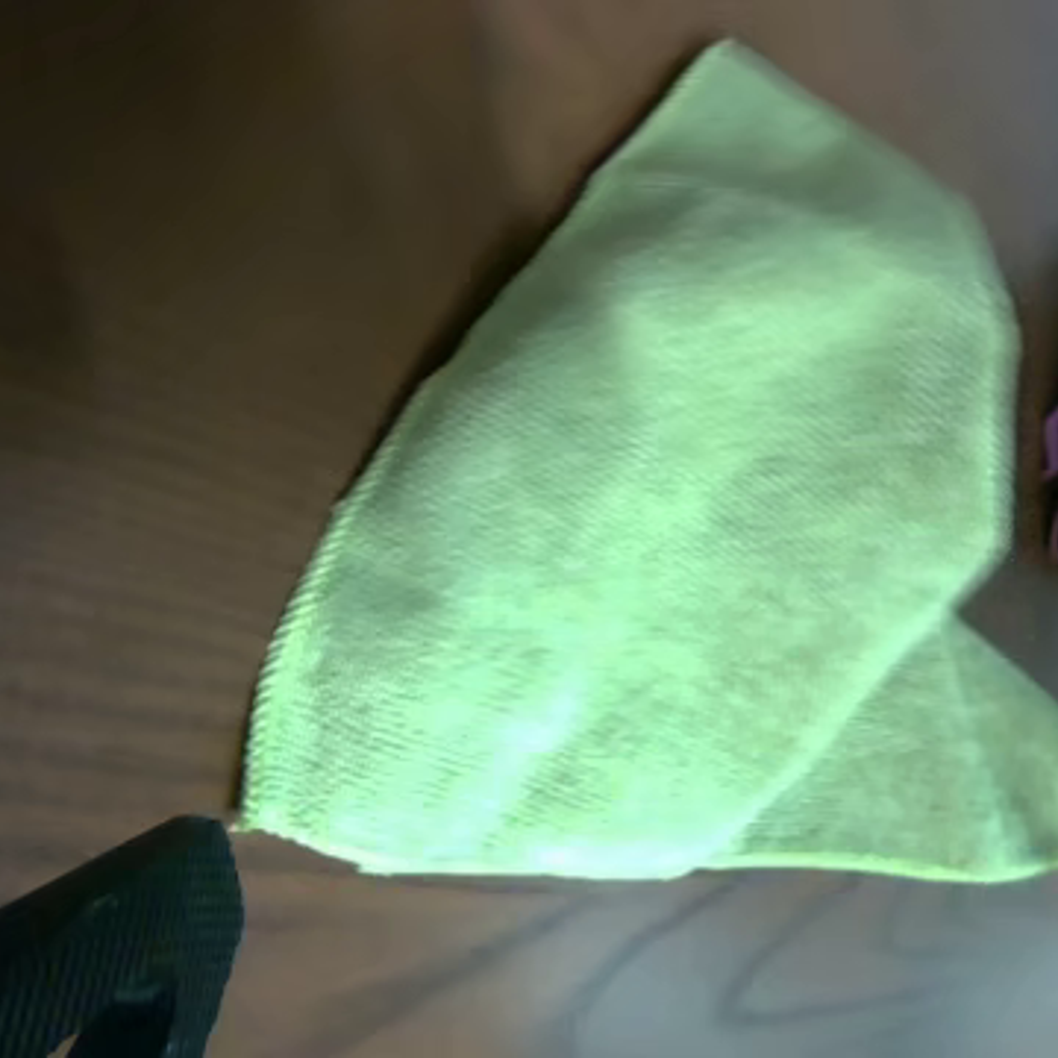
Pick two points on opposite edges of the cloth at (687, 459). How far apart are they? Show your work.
Actual size ≈ 20.4 cm
Opposite edges: (684, 872), (690, 69)
Size in the image = √((690 - 684)² + (872 - 69)²) = 803 px
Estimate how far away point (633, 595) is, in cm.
21.1
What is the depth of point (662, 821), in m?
0.23
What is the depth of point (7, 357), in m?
0.14
